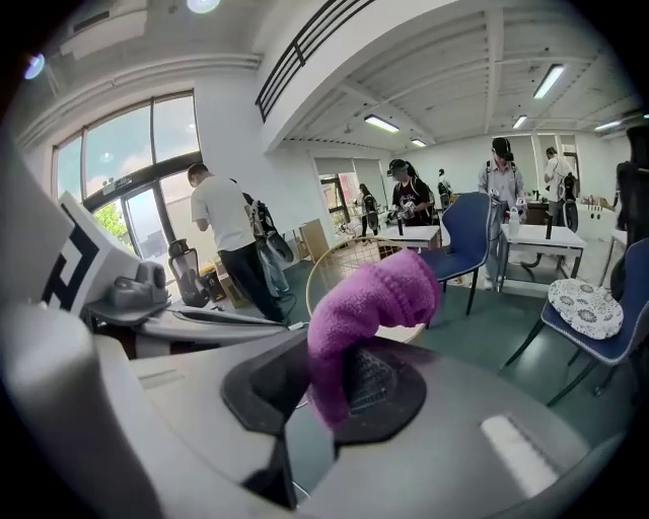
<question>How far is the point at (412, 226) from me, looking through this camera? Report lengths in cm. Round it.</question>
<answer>Around 161 centimeters.</answer>
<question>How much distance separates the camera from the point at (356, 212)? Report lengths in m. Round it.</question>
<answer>Approximately 4.65 meters.</answer>
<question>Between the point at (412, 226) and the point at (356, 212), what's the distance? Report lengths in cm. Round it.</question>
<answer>I'd say 321 centimeters.</answer>
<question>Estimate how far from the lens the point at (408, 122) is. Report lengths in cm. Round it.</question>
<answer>Maybe 268 centimeters.</answer>
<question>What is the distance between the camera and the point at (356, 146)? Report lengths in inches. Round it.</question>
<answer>Close to 161 inches.</answer>
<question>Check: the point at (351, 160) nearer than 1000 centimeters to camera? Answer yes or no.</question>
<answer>yes</answer>
